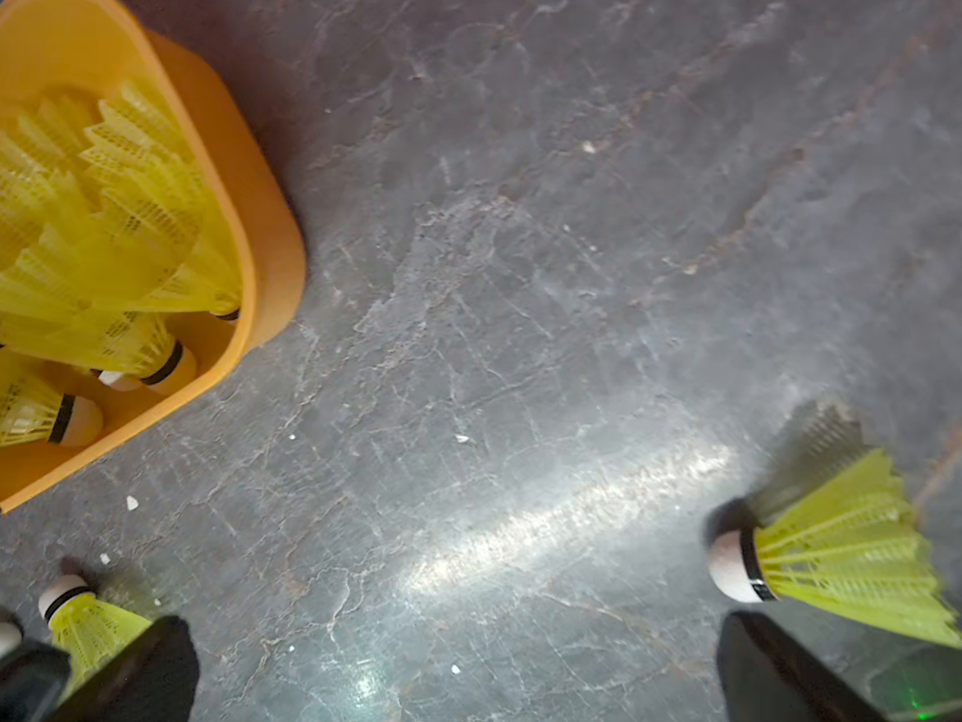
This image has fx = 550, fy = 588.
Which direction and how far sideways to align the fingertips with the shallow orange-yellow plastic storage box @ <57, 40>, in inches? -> left: 6.8
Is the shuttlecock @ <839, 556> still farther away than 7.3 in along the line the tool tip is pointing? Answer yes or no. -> No.
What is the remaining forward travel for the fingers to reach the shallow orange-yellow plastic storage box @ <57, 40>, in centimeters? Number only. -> 20.1
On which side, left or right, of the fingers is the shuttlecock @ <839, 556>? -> right
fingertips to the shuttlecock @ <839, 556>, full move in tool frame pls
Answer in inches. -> right: 5.4 / down: 2.7 / forward: 3.3
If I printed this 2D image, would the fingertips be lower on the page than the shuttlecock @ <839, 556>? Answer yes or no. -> Yes.
